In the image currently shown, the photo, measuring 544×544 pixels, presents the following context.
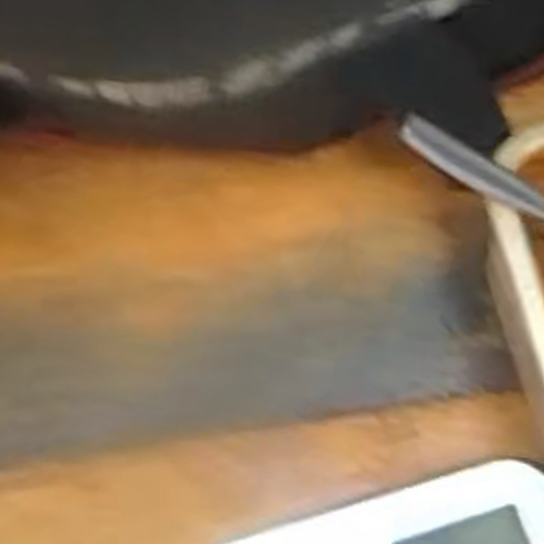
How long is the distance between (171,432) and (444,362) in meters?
0.117

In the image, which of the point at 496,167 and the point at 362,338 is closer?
the point at 496,167

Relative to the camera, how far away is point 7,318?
531mm

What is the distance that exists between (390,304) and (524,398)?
0.067 metres

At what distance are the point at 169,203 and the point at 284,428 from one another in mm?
107

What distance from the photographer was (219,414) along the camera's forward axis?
20.62 inches

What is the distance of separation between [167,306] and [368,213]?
9.3 cm

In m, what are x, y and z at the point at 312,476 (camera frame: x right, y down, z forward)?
(0.017, 0.084, 0.521)

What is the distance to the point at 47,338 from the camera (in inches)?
20.88

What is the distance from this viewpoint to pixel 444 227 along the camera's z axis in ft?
1.750

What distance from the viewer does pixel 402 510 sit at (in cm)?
50.0

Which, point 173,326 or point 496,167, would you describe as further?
point 173,326

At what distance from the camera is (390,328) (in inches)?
20.68

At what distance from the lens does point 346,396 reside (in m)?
0.521

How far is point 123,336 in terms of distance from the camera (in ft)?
1.743

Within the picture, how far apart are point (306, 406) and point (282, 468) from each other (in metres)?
0.028

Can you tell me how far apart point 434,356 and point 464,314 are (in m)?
0.022

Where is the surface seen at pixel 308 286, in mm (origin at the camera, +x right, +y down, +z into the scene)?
(15, 6, 533)

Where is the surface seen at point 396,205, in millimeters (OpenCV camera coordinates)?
(52, -28, 538)

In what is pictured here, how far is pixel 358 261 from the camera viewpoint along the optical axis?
20.99 inches
